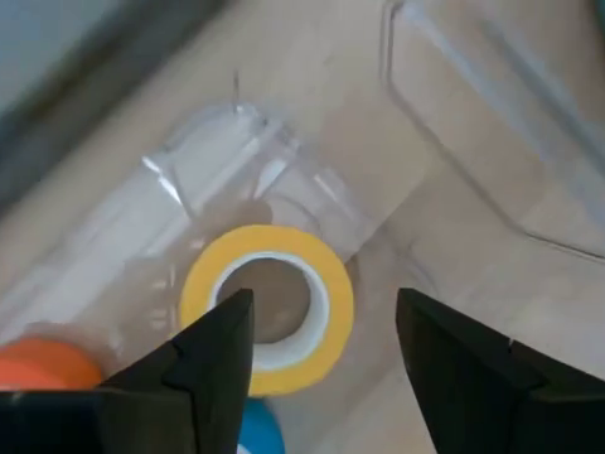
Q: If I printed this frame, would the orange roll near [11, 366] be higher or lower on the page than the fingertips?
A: lower
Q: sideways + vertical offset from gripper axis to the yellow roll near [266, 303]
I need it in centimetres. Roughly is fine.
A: 2 left and 3 down
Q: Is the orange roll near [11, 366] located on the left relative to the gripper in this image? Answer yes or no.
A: yes
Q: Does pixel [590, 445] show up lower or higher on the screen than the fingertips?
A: lower
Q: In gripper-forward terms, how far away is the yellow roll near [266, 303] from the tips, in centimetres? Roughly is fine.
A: 5
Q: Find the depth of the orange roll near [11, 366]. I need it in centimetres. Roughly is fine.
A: 14
